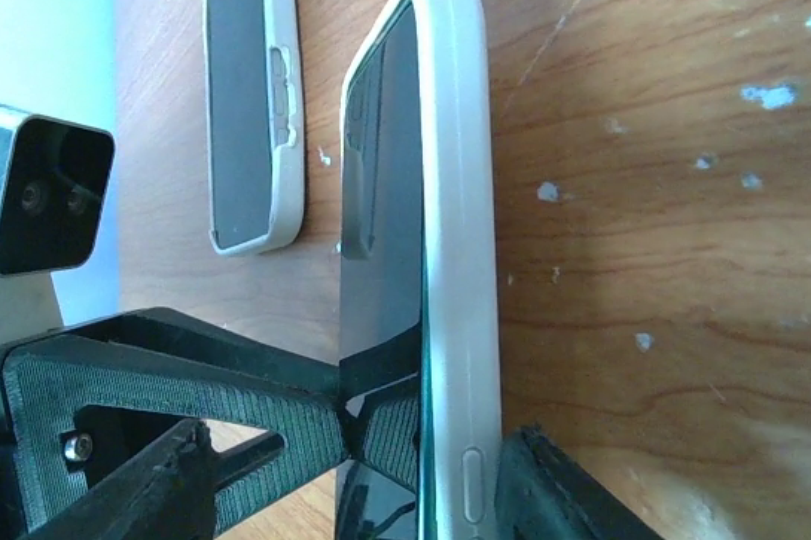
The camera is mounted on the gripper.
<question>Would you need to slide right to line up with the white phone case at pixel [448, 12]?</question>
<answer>Yes</answer>
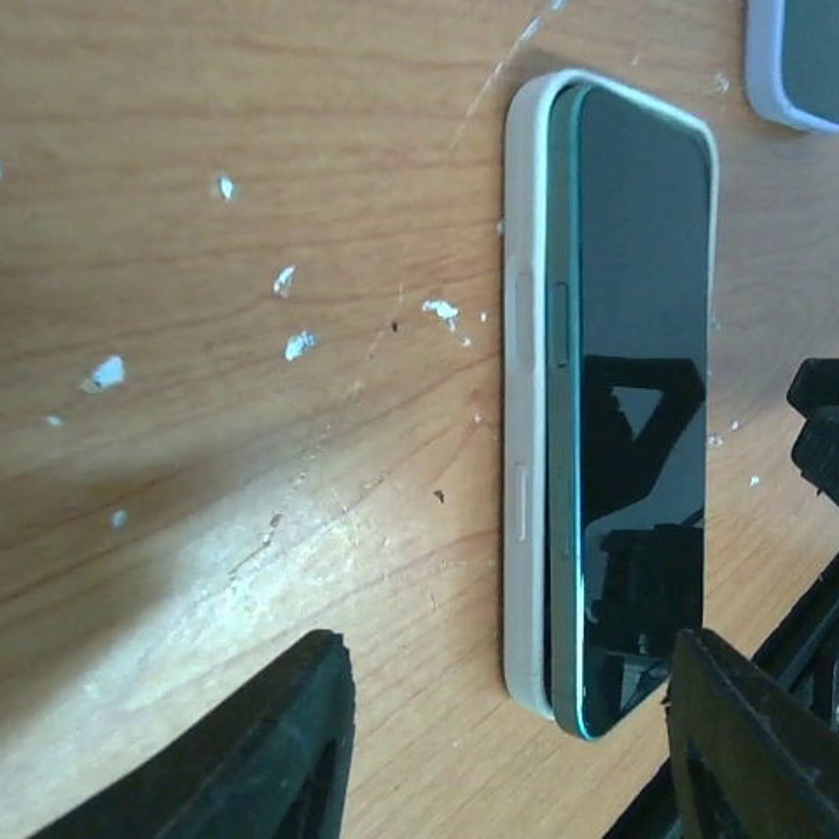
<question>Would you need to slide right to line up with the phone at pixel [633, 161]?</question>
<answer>Yes</answer>
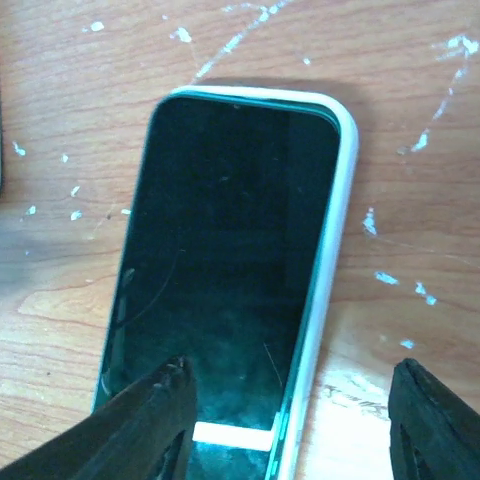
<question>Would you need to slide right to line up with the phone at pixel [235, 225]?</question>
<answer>No</answer>
